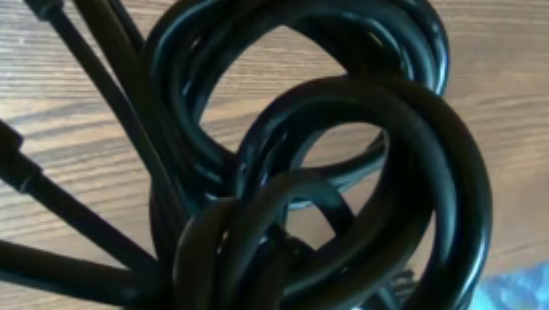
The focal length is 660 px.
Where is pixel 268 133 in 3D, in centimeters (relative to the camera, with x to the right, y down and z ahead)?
(-0.1, -0.4, 12.5)

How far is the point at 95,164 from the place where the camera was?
315mm

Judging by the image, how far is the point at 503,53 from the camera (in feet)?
1.47

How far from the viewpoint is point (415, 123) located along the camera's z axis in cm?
10.9

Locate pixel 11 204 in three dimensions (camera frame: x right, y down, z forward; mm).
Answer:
(-126, 23, 302)

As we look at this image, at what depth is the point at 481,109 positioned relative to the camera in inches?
19.14

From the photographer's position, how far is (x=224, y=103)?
33.6 centimetres

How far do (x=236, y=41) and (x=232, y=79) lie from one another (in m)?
0.21

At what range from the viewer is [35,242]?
0.33 m

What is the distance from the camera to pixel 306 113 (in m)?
0.12

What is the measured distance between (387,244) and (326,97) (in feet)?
0.09

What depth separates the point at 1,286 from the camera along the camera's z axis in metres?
0.34

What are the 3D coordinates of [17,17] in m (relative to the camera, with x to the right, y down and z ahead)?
(-0.097, -0.052, 0.242)

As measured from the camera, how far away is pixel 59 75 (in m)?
0.27
